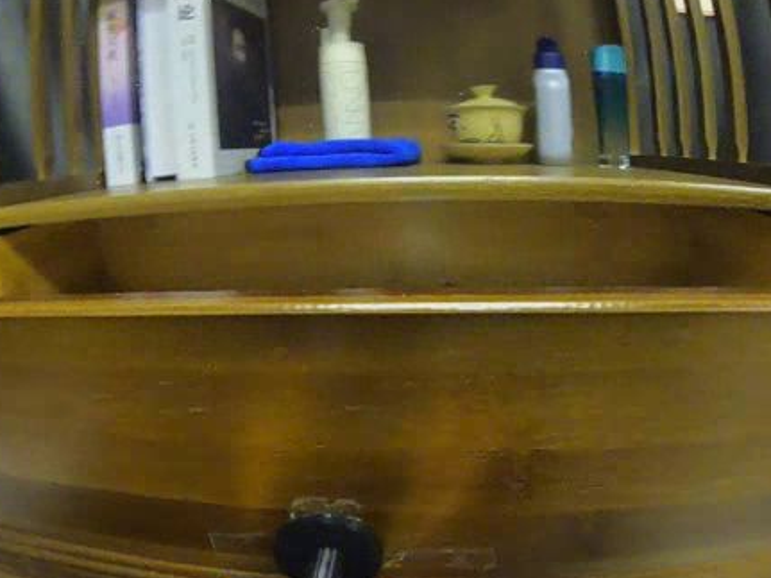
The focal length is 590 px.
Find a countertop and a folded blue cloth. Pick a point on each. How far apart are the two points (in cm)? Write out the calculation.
Countertop: at (396, 190), depth ≈ 28.4 cm
Folded blue cloth: at (333, 153), depth ≈ 46.8 cm
Offset across the image ≈ 9.7 cm
Depth offset = 46.8 − 28.4 = 18.4 cm
Distance = √(offset across the image² + depth offset²) = √(9.7² + 18.4²) = 20.8 cm
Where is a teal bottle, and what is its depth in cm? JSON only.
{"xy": [609, 106], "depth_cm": 46.2}
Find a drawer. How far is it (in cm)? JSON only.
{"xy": [396, 442], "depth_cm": 12.2}
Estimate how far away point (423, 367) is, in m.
0.11
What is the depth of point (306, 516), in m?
0.13
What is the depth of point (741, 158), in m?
0.32
